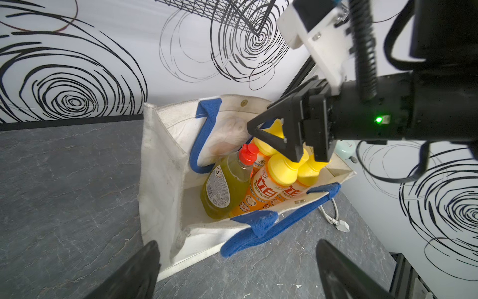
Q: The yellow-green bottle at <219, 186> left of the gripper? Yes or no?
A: Yes
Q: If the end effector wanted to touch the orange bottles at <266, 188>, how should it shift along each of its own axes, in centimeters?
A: In the end effector's own frame, reaching the orange bottles at <266, 188> takes a move of 5.0 cm to the right, 9.6 cm down and 16.8 cm forward.
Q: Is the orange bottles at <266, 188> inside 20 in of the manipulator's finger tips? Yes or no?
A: Yes
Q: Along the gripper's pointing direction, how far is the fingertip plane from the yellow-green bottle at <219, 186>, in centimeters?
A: Still 19.8 cm.
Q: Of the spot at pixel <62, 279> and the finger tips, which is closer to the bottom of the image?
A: The spot at pixel <62, 279> is closer to the bottom edge than the finger tips.
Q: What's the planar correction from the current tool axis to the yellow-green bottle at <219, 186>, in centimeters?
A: It's 3.3 cm to the left and 11.4 cm down in the gripper's frame.
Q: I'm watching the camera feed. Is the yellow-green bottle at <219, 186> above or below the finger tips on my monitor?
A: The yellow-green bottle at <219, 186> appears above the finger tips in the picture.
